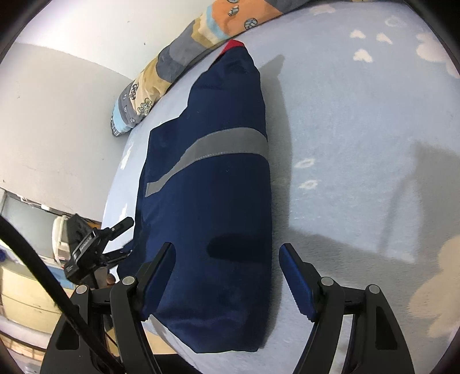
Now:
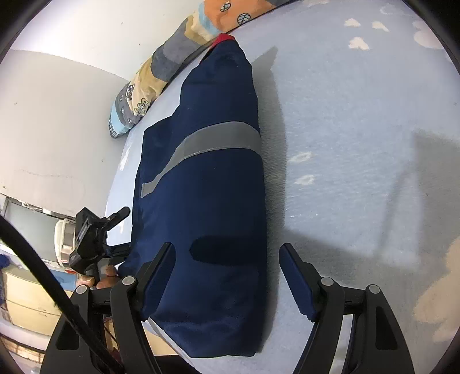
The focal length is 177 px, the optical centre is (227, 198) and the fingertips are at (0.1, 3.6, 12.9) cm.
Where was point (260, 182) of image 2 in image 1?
[266, 186]
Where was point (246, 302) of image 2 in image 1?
[251, 297]
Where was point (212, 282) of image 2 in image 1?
[216, 279]
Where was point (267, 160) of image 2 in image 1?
[273, 166]
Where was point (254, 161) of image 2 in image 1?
[262, 166]
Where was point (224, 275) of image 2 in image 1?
[228, 272]
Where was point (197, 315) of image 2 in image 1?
[203, 311]
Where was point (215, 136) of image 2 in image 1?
[225, 141]
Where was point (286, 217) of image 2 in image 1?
[290, 219]
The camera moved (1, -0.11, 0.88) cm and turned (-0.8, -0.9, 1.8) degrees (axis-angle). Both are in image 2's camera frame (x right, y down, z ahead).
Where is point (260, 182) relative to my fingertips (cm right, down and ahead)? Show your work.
Same point in image 1: (266, 186)
Lens distortion: small
Corrected for the turn = (266, 186) rotated by (0.8, 0.9, -1.8) degrees = (269, 182)
Disparity in x = 269 - 260 = 9 px, too small to triangulate
Depth ≈ 13.6 cm
Right of the camera = (x - centre x) × depth / focal length = (260 - 227) × 13.6 / 177 = 2.5 cm
Down from the camera = (y - centre y) × depth / focal length = (182 - 198) × 13.6 / 177 = -1.2 cm
From the fingertips = (right, down, depth) - fingertips = (2.5, -1.2, 13.6) - (0.1, 3.6, 12.9) = (2.4, -4.8, 0.7) cm
Between the fingers? no
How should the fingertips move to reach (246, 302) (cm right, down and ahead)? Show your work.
Same point in image 1: (251, 297)
Lens distortion: too large to triangulate
Depth ≈ 11.2 cm
Right of the camera ≈ 1.4 cm
Down from the camera ≈ 7.6 cm
From the fingertips = (right, down, depth) - fingertips = (1.4, 7.6, 11.2) - (0.1, 3.6, 12.9) = (1.3, 4.0, -1.7) cm
Between the fingers? no
